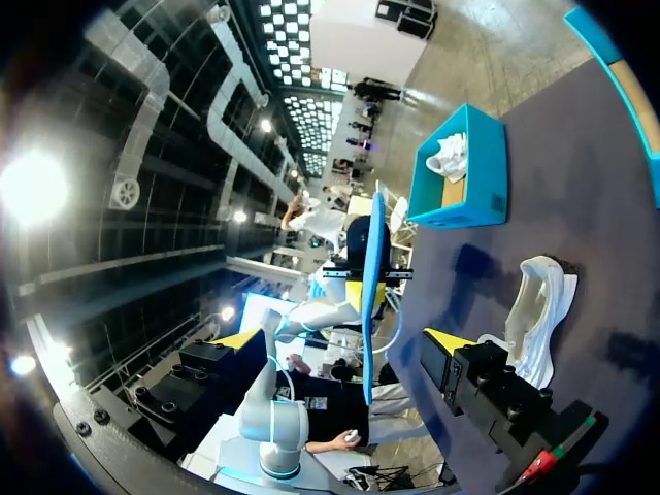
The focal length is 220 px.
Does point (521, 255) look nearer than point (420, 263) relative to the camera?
Yes

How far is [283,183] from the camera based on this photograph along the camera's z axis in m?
7.941

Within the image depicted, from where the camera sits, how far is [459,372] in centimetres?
6.9

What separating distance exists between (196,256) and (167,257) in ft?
3.673

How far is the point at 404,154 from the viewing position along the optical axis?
3.869 metres

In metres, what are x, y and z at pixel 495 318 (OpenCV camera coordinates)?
(0.352, 0.151, 0.402)

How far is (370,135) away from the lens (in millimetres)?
6823

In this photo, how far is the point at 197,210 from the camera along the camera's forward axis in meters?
4.893

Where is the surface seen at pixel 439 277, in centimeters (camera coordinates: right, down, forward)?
(33.7, 8.7, 71.6)

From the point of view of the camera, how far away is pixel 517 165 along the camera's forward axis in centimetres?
38.0

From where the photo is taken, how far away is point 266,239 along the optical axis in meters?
7.907

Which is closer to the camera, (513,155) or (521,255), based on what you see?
(521,255)

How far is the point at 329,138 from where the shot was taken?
7.319 metres

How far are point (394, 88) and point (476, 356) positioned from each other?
269.00 inches

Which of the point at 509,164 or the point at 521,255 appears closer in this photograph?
the point at 521,255

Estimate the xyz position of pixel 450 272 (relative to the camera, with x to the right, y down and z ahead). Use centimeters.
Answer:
(34.7, 6.4, 65.5)

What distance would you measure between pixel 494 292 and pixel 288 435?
611 mm

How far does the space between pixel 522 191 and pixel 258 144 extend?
775.7 cm

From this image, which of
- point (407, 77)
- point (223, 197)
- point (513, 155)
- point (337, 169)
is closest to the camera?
point (513, 155)

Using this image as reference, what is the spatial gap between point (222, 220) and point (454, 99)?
6.669 metres

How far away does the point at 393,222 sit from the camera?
98.08 inches

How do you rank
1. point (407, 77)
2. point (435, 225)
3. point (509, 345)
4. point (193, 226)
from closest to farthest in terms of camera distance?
point (509, 345), point (435, 225), point (407, 77), point (193, 226)

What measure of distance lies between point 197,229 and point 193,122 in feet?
9.698
